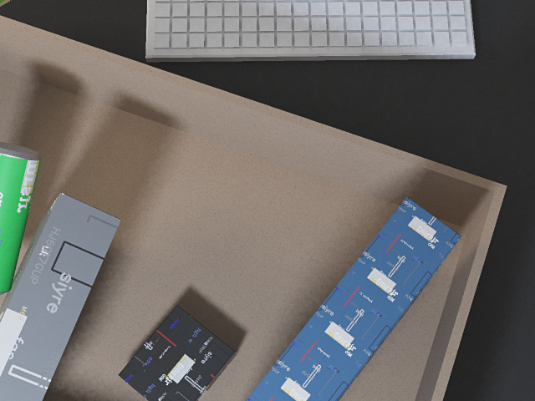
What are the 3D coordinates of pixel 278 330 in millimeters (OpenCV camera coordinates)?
(11, 129, 930)

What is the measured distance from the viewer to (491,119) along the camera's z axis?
100.8 cm

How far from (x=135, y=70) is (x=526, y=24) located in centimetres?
44.7

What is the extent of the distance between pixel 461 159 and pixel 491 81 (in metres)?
0.099

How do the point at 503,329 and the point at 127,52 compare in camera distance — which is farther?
the point at 127,52

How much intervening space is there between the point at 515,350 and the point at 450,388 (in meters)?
0.076

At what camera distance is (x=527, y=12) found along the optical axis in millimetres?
1050

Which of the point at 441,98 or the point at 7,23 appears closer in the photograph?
the point at 7,23

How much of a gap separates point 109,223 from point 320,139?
0.704ft

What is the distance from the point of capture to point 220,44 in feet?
3.331

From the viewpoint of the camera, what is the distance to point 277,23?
3.360 feet

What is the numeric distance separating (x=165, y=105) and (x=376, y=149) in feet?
0.739

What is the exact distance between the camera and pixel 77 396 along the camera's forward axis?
90.8 centimetres

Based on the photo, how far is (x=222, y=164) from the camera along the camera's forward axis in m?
0.986

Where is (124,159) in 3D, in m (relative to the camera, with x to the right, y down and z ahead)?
(-0.150, -0.043, 0.987)

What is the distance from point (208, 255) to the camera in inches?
37.57

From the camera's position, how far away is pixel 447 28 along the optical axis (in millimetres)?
1023

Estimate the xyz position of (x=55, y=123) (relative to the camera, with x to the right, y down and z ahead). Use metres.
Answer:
(-0.226, -0.082, 1.000)

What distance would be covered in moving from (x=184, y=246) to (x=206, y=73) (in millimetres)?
198

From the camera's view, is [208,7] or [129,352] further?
[208,7]

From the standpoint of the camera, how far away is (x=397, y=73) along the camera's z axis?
1.024 m
